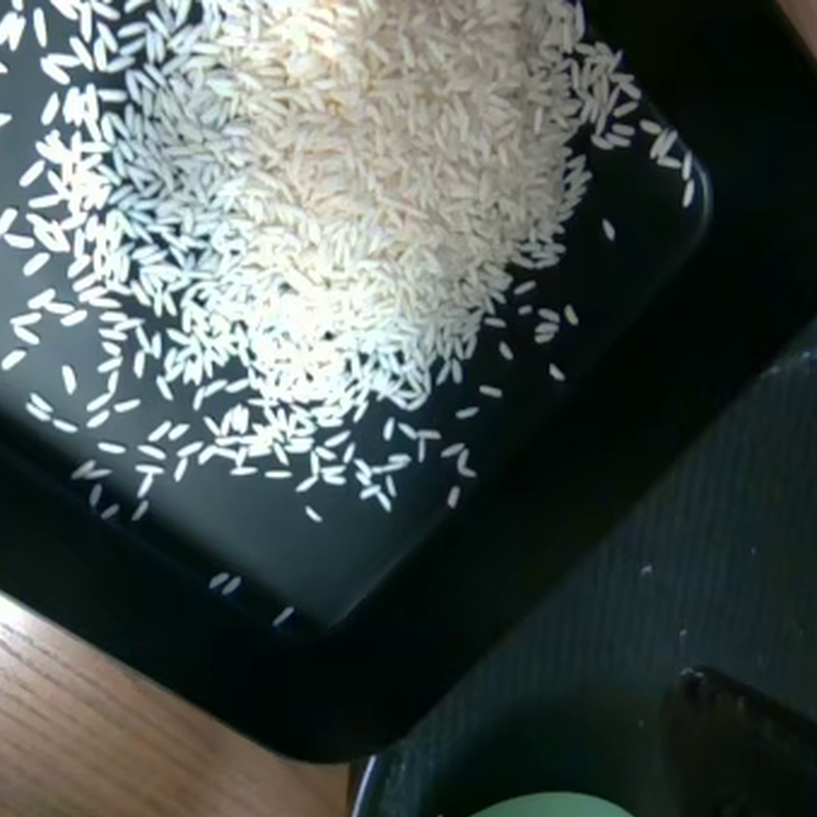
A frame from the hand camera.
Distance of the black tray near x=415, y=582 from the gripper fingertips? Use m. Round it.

0.13

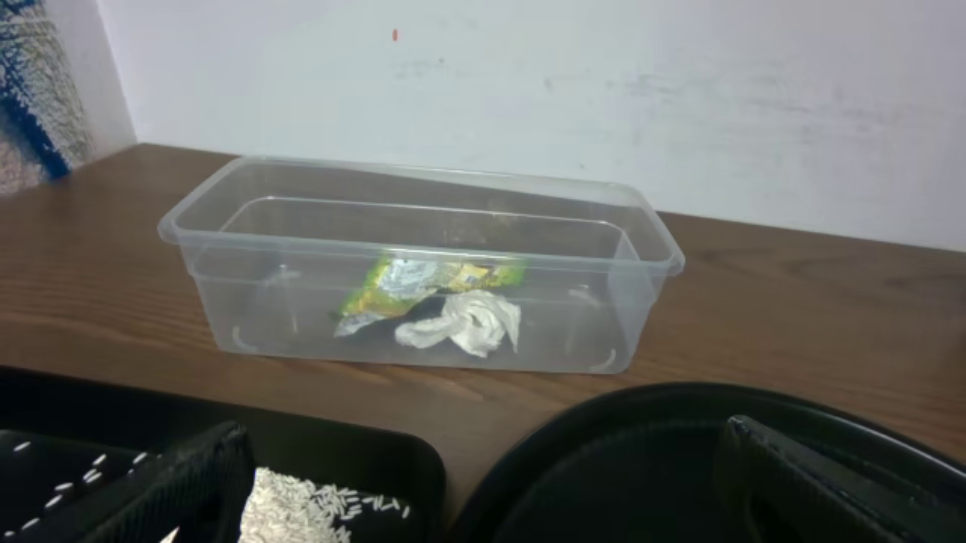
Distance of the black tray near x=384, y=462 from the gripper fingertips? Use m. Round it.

0.18

